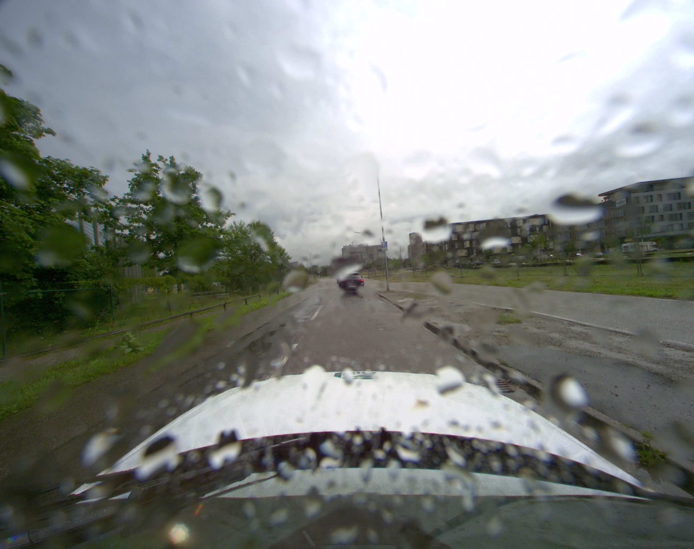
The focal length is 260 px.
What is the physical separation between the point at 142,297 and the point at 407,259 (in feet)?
48.1

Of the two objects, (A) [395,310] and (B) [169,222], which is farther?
(B) [169,222]

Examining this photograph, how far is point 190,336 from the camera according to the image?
23.8ft

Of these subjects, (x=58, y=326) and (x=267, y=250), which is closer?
(x=58, y=326)

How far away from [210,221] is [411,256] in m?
14.9

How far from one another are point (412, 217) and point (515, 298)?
10.2m

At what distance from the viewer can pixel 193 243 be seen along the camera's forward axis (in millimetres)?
19277

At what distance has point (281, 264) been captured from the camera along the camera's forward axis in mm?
43876

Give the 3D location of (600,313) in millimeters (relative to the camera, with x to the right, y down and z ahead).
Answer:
(5576, 903, 5834)

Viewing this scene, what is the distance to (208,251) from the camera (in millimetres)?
22091

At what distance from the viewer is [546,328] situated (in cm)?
530

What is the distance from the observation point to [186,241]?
1925 centimetres

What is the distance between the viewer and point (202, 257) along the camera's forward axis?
1993 centimetres

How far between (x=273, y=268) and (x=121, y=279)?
1083 inches

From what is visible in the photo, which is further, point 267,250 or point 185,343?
point 267,250

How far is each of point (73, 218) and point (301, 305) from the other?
9175 mm

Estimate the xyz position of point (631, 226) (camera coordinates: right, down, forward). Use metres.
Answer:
(35.98, -5.87, 33.42)

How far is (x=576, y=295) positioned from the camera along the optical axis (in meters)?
8.18

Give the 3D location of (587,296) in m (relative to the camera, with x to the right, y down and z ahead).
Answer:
(7.04, 0.70, 7.76)

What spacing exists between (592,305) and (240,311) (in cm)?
1193

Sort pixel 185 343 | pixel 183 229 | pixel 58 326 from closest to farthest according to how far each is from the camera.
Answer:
pixel 185 343 → pixel 58 326 → pixel 183 229

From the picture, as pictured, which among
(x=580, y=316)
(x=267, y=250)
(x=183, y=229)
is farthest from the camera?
(x=267, y=250)

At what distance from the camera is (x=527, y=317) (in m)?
6.28
